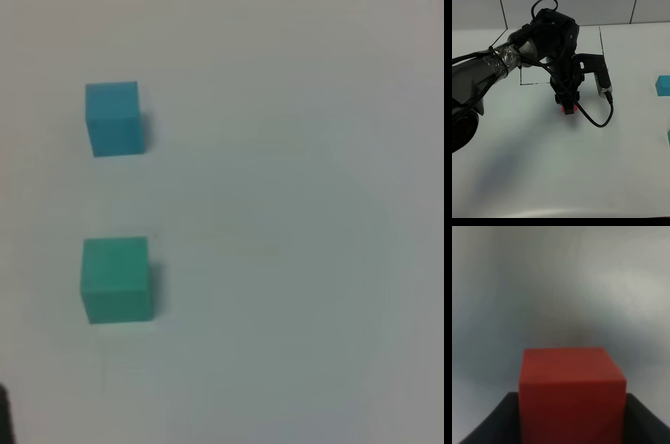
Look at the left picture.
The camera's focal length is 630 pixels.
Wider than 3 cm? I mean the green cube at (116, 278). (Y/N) Y
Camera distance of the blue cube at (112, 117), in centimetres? 47.3
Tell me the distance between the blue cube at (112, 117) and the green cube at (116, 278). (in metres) 0.147
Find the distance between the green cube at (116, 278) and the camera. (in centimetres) 38.4
